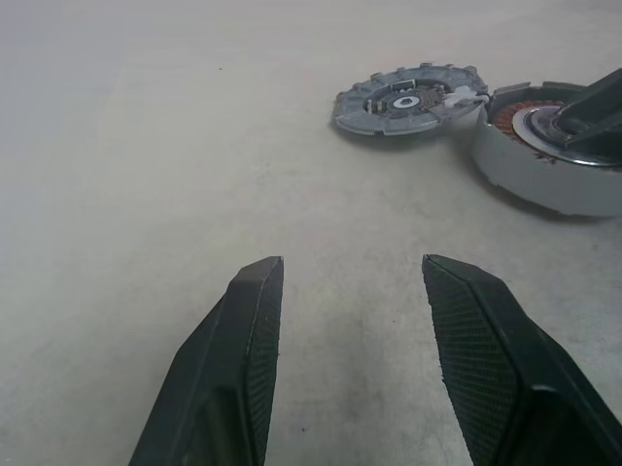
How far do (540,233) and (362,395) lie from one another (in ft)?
0.346

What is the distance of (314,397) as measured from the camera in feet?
0.398

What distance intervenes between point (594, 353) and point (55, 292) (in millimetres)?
196

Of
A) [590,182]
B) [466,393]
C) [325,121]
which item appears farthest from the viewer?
[325,121]

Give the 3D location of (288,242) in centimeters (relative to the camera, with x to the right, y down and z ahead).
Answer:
(-1.0, 0.3, 16.3)

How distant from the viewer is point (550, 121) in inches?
7.15

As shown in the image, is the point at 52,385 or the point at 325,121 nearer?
the point at 52,385

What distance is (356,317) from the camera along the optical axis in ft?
0.453

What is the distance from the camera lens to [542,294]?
14.1cm

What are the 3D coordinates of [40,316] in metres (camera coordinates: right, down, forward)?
(-0.102, 0.031, 0.144)

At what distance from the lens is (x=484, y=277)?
0.078 meters

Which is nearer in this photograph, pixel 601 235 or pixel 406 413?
pixel 406 413

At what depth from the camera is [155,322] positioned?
13.9cm

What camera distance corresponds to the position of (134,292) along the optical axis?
0.488ft

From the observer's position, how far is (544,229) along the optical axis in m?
0.164

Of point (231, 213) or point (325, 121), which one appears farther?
point (325, 121)

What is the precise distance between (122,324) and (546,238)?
171 mm

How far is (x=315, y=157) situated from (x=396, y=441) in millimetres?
138

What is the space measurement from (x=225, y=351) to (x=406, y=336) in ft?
0.280

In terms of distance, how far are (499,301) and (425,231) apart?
9.7 centimetres

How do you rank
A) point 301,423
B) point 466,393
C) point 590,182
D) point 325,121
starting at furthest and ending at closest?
point 325,121 → point 590,182 → point 301,423 → point 466,393

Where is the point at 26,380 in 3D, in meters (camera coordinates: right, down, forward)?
(-0.094, 0.048, 0.126)

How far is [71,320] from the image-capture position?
5.57 inches
